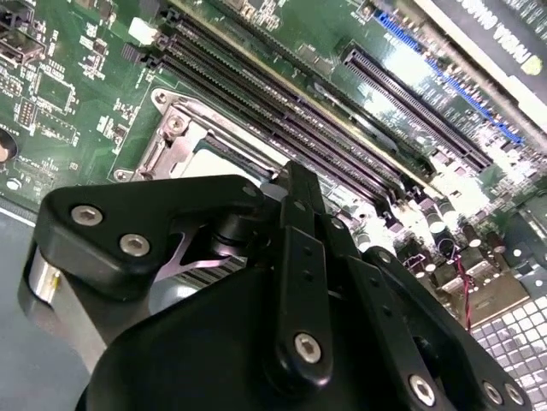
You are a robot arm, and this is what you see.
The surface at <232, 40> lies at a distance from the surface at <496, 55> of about 7.9 cm.
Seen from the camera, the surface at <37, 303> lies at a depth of 8.1 cm.
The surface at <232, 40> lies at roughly 11.6 cm from the camera.
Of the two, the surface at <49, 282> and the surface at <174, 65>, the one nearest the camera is the surface at <49, 282>.
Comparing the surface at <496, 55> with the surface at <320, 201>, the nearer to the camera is the surface at <496, 55>.
